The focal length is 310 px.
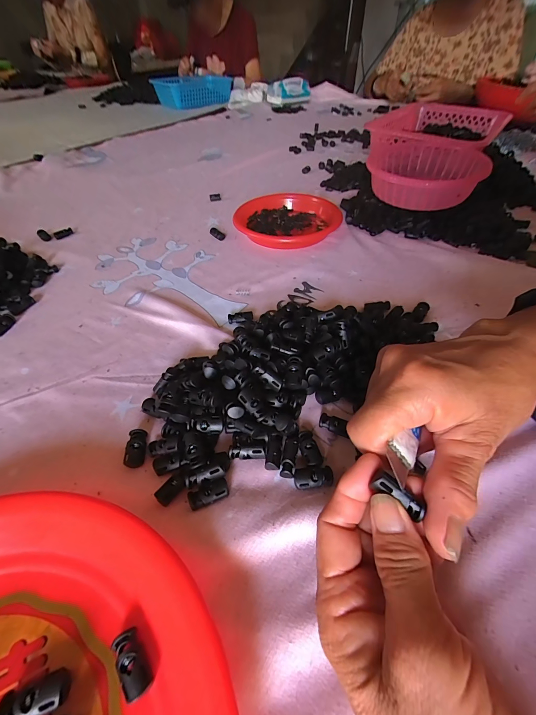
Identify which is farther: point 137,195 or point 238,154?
point 238,154

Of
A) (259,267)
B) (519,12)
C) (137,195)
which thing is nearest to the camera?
(259,267)

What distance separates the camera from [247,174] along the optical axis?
64.5 centimetres

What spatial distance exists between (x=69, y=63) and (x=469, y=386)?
230.5 cm

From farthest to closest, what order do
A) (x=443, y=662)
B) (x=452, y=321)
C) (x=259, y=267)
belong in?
(x=259, y=267), (x=452, y=321), (x=443, y=662)

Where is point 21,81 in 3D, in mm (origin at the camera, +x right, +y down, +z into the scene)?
(-1176, -1317, 1462)

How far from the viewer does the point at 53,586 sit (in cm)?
18.1

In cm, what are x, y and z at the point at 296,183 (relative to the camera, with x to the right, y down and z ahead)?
(5.9, -36.1, 63.6)

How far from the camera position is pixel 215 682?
0.466ft

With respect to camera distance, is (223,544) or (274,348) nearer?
(223,544)

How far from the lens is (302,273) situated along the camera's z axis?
39.6cm

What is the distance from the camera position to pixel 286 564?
19.1cm

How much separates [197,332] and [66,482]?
0.170 metres

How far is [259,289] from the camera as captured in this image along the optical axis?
0.381 m

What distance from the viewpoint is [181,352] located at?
0.311m

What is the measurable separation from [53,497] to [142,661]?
0.103 meters

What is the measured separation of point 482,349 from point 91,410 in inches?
11.77

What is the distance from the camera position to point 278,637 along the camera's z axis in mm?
164

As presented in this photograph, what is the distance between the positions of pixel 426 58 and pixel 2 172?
1.273 metres

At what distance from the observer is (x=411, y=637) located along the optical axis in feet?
0.371

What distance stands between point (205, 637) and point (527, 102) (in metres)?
0.826

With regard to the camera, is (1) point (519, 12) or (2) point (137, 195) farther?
(1) point (519, 12)

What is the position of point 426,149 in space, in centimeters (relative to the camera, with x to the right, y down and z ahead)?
(26.4, -34.5, 50.9)
